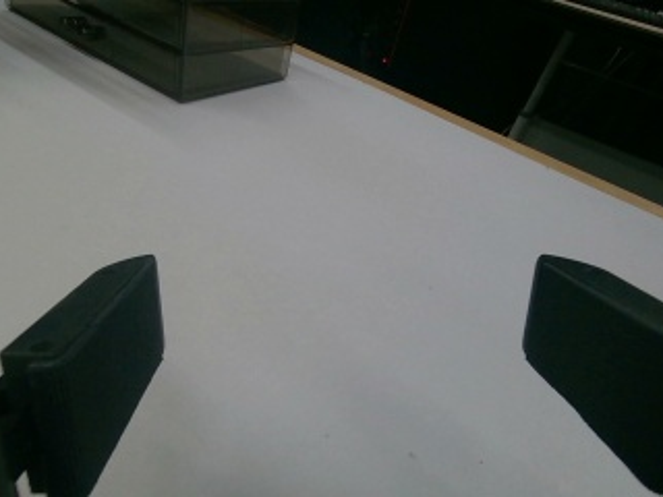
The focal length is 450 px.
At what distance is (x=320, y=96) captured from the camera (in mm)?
421

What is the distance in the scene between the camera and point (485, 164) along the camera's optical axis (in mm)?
389

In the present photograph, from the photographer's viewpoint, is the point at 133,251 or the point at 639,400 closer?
the point at 639,400

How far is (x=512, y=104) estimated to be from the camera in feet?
5.527

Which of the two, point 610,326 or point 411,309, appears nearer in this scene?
point 610,326

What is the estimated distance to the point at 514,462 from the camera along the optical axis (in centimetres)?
16.4

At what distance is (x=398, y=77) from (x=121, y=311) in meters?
2.141

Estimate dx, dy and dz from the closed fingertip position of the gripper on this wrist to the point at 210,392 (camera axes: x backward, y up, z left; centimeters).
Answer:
(-4.0, -4.3, 4.4)

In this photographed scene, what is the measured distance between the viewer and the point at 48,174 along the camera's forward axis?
0.730 ft

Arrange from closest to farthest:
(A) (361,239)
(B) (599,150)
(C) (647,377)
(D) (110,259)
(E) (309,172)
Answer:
(C) (647,377)
(D) (110,259)
(A) (361,239)
(E) (309,172)
(B) (599,150)

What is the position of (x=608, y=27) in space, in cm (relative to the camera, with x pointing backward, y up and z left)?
(-99.2, 47.2, -58.8)

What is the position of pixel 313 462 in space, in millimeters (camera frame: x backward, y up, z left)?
(-144, -69, 6)

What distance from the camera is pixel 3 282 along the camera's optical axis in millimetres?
163

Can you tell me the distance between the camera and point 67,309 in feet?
0.226

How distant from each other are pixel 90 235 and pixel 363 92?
0.339 m

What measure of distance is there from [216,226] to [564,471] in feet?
0.588

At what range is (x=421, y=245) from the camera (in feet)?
0.858

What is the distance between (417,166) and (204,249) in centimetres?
19.7

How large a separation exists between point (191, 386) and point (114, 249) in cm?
7.9

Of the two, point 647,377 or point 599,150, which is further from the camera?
point 599,150

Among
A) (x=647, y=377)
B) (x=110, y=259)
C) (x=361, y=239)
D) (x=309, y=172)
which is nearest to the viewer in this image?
(x=647, y=377)

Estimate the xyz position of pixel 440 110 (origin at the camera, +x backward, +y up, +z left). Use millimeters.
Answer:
(-516, 156, -122)

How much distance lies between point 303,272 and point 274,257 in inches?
0.63

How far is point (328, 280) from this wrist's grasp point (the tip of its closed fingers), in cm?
10.4

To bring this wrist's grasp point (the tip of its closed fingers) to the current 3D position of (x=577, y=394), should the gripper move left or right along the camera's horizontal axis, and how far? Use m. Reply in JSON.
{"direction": "right", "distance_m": 0.045}

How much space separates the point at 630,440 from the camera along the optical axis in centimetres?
7.7

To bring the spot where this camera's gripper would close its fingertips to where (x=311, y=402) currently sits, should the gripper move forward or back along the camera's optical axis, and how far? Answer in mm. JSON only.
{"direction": "forward", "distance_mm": 48}
